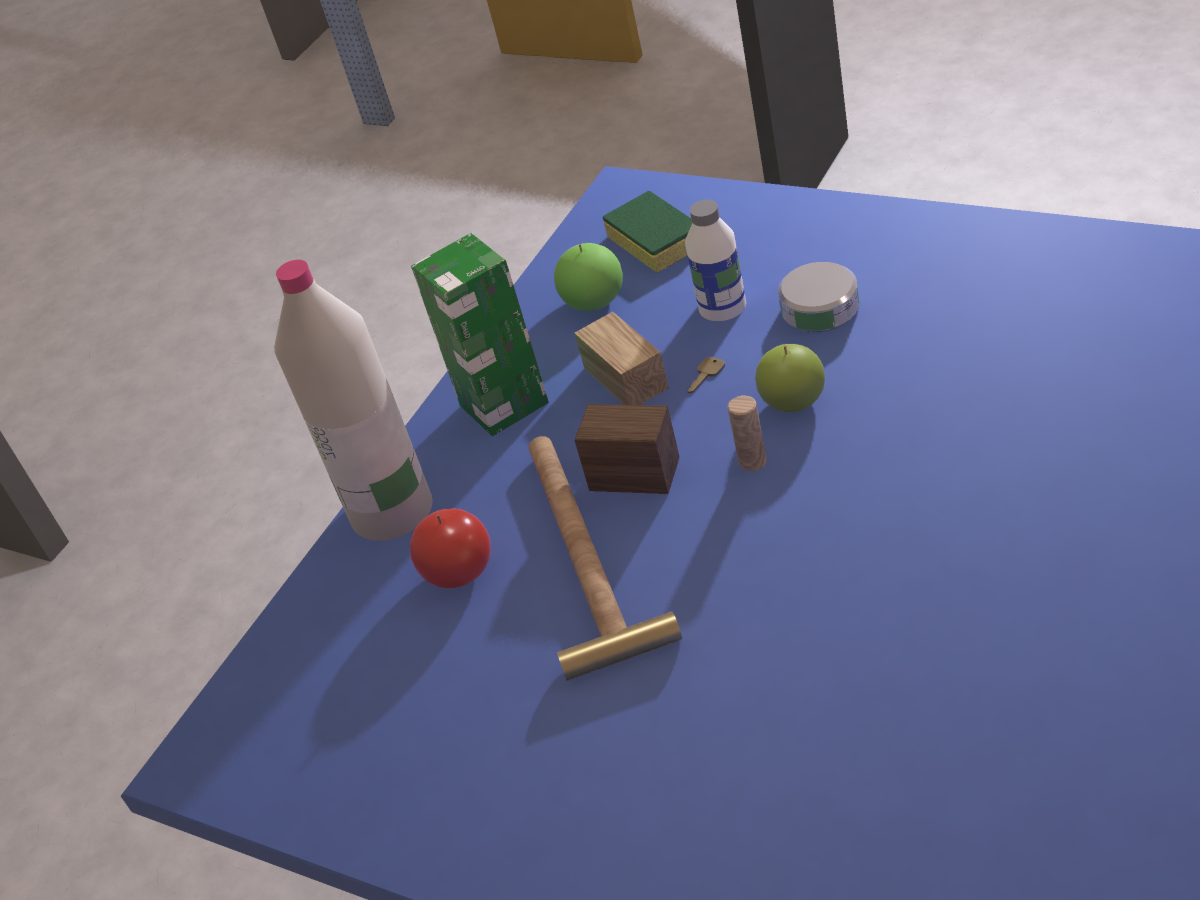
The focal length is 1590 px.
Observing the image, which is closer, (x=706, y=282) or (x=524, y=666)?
(x=524, y=666)

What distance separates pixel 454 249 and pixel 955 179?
69.94 inches

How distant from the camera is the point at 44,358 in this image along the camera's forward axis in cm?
333.6

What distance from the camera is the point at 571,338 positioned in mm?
1789

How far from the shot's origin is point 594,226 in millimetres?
1940

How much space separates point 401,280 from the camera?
10.756 feet

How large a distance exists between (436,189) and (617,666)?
2.244 meters

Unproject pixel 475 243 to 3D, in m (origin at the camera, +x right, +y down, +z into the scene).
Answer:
(-0.126, -0.210, 1.618)

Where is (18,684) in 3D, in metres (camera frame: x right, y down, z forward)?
(-0.966, 0.390, 2.650)

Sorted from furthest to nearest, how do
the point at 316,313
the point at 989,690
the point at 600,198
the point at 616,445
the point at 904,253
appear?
the point at 600,198 → the point at 904,253 → the point at 616,445 → the point at 316,313 → the point at 989,690

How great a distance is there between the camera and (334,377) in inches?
57.82

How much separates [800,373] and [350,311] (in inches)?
17.55

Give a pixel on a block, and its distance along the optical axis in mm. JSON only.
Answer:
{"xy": [627, 448], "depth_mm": 1544}

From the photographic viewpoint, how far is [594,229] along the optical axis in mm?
1936

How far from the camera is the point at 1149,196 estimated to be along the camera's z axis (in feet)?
9.780

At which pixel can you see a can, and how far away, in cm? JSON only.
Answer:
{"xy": [818, 296], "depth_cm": 169.8}

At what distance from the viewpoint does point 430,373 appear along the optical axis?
3034 mm

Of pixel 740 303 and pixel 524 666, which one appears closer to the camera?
pixel 524 666

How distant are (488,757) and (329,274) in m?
2.116
